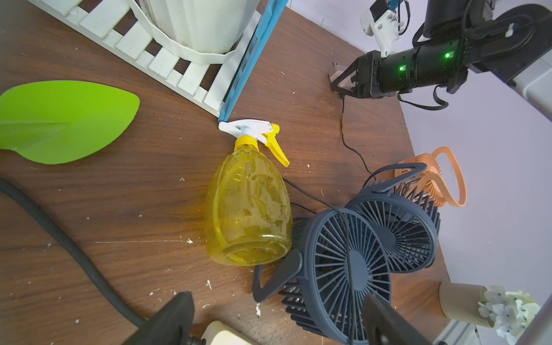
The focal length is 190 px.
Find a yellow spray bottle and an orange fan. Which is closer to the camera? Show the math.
Yellow spray bottle: pixel (248, 212), depth ≈ 16.9 cm
Orange fan: pixel (428, 181), depth ≈ 42.1 cm
Compare the depths: 16.9 < 42.1
Closer: yellow spray bottle
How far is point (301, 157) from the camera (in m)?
0.334
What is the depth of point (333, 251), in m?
0.194
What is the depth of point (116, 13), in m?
0.212
